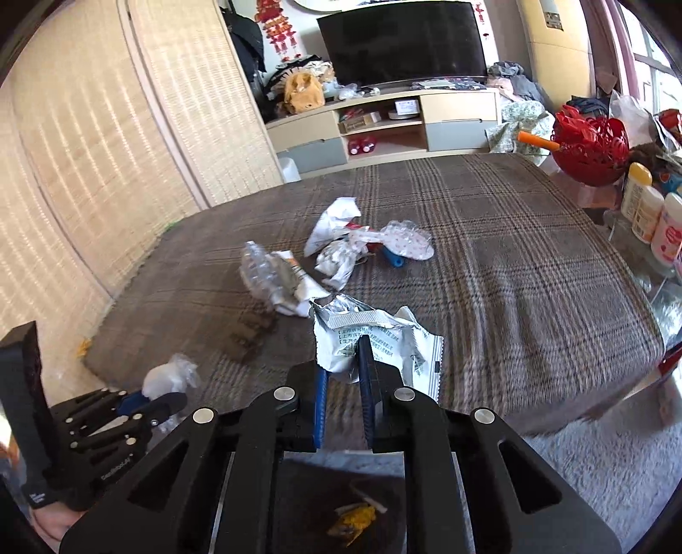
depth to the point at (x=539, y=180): 360 mm
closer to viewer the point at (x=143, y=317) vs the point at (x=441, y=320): the point at (x=441, y=320)
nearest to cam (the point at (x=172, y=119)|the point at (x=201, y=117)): the point at (x=172, y=119)
